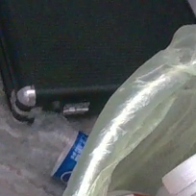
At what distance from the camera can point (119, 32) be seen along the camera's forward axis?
0.499 m

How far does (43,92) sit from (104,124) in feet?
0.889

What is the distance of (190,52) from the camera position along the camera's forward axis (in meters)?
0.178

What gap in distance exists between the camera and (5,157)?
16.58 inches

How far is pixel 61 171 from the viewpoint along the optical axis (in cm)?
39.4

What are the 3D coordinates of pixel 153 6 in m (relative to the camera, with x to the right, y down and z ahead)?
(0.081, -0.132, 0.554)

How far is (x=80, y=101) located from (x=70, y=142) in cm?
5.9

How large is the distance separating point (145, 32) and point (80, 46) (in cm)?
10.7

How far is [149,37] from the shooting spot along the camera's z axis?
1.693 ft

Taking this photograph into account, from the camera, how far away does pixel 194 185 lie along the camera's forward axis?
0.193m

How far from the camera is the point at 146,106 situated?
0.499ft

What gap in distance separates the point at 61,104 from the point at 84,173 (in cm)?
29.5

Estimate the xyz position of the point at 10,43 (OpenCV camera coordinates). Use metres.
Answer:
(-0.094, -0.058, 0.433)

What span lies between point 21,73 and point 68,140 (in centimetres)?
8.7

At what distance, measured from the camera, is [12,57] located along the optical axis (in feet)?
1.396

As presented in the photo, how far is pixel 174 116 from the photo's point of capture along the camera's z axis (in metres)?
0.199

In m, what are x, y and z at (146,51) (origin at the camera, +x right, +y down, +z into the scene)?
(0.065, -0.061, 0.500)

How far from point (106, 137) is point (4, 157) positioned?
0.306 metres
